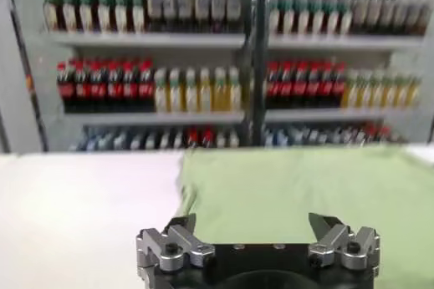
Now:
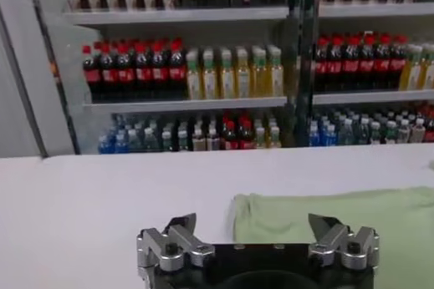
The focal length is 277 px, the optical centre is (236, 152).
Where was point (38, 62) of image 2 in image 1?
[10, 75]
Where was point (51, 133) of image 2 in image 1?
[20, 144]
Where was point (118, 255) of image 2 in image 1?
[81, 215]
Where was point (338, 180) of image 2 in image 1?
[257, 170]
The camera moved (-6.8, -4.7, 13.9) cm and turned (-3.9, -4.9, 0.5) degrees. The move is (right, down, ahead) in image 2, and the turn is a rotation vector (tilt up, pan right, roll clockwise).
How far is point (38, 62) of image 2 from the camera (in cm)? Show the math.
Match in image 1: (10, 75)
Lens distortion: small
With the camera's turn undone = (10, 75) rotated by (3.9, 4.9, -0.5) degrees = (42, 62)
Parallax in x = 42 - 38 = 4 px, too small to triangulate
Depth by eye ~ 173.8 cm
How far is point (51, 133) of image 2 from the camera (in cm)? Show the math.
Match in image 1: (20, 144)
Lens distortion: small
With the camera's turn undone = (20, 144) rotated by (3.9, 4.9, -0.5) degrees = (55, 128)
Parallax in y = 128 - 133 = -5 px, too small to triangulate
Depth by eye ~ 190.9 cm
